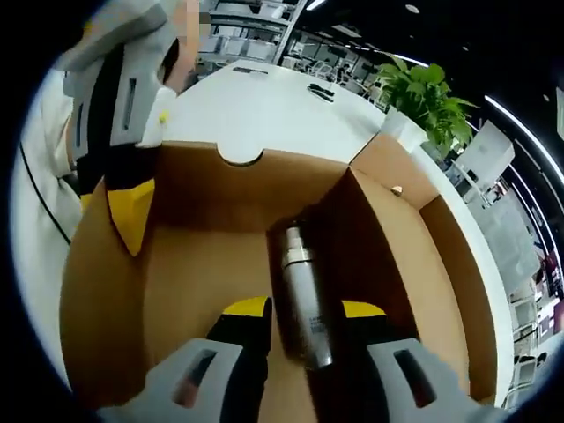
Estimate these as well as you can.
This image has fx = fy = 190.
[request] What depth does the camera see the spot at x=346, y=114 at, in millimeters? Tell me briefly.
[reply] Roughly 613 mm.
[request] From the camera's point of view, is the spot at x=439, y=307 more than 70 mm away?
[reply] Yes.
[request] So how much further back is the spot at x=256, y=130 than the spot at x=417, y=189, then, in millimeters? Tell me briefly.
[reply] My estimate is 120 mm.
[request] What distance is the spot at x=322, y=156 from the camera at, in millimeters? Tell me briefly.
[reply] 316 mm or so.
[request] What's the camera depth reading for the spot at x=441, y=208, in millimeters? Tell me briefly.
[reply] Close to 186 mm.
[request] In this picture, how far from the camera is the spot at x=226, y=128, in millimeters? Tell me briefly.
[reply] Estimated at 276 mm.
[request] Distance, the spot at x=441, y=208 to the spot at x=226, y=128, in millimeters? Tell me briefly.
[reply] About 347 mm.
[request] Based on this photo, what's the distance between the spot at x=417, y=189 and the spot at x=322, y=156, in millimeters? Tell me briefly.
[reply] Somewhere around 182 mm.
